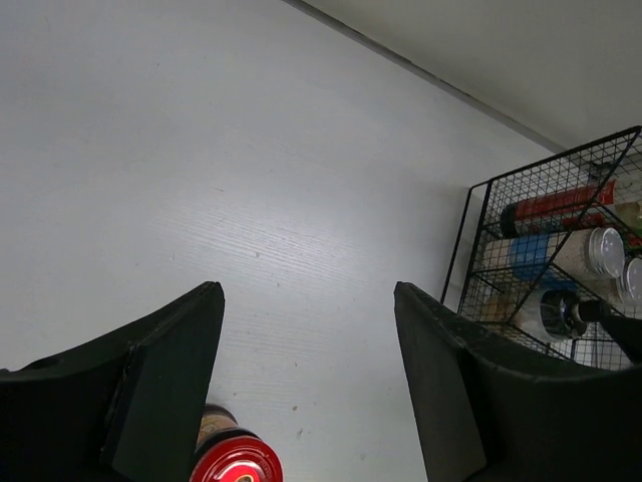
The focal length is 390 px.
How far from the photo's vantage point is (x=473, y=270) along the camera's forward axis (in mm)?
553

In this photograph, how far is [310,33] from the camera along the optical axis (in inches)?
20.09

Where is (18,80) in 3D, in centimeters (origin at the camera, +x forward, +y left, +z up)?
(35.1, 27.6, 15.0)

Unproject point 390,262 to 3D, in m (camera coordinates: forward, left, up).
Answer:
(0.517, -0.088, -0.021)

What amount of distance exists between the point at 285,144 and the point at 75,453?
1.427ft

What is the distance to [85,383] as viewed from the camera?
0.063 meters

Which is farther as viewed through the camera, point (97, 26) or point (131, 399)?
point (97, 26)

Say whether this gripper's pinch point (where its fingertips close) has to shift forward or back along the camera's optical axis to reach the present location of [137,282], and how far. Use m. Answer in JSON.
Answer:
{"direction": "forward", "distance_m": 0.224}

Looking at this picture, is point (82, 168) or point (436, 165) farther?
point (436, 165)

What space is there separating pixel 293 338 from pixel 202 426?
0.141m

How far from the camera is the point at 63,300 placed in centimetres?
34.3

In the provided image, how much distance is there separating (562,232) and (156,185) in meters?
0.483

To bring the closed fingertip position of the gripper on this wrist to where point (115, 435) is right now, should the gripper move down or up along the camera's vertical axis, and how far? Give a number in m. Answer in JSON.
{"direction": "down", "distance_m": 0.018}

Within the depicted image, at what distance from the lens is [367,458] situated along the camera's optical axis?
0.459 m

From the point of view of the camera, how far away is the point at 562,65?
0.571m

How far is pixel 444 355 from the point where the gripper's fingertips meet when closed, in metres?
0.071

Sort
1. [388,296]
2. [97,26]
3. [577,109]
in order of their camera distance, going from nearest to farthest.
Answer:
[97,26] → [388,296] → [577,109]

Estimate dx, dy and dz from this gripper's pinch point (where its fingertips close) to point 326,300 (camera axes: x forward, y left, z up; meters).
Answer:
(0.315, -0.009, -0.047)

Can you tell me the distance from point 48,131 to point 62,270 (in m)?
0.129

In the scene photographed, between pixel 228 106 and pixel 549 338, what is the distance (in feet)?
1.506

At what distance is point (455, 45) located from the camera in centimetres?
56.2

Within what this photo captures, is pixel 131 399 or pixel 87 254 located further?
pixel 87 254

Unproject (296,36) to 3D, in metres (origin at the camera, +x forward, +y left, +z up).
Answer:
(0.499, 0.035, 0.269)

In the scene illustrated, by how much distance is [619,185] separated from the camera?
44.2cm

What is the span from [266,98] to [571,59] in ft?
1.456

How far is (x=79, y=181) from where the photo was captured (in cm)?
36.2

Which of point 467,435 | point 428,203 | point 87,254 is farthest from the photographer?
point 428,203
